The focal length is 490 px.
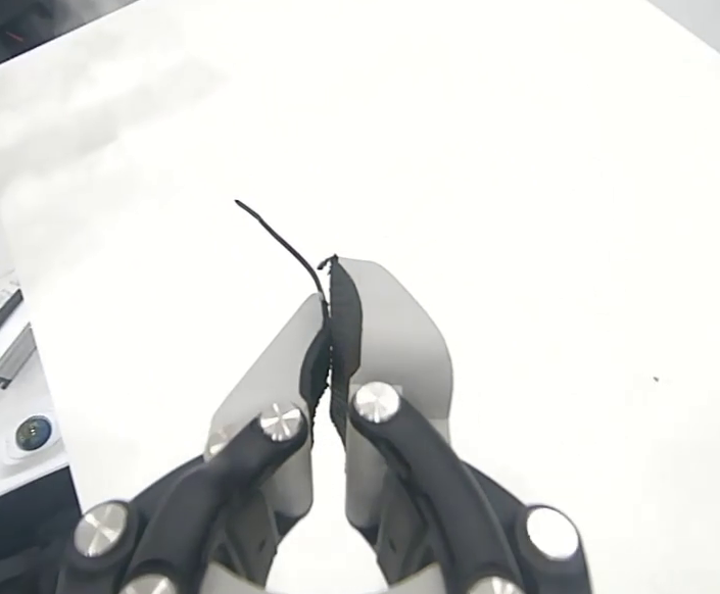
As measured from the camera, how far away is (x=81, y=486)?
28.9 centimetres

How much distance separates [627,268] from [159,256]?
0.34 m

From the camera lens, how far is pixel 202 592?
6.1 centimetres

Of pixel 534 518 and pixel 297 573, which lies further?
pixel 297 573

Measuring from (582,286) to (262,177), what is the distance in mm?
254

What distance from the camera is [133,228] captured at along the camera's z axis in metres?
0.36

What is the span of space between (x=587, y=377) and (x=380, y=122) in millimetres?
250

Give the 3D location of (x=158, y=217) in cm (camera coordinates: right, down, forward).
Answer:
(-16.2, -6.5, 36.7)

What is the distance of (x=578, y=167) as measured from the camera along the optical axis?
0.36m

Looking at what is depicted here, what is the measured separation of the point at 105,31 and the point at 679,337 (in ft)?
1.88

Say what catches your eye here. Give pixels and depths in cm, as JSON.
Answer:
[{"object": "table", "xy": [597, 143], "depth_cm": 36.4}]

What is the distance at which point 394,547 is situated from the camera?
8.2cm

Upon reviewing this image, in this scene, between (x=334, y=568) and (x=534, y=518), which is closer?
(x=534, y=518)

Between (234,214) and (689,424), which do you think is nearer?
(689,424)

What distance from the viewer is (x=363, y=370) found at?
0.09 metres

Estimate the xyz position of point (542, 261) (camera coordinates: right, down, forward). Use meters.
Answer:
(0.130, -0.025, 0.330)

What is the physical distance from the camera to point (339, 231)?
1.153ft

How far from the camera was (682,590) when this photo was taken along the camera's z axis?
0.829 ft
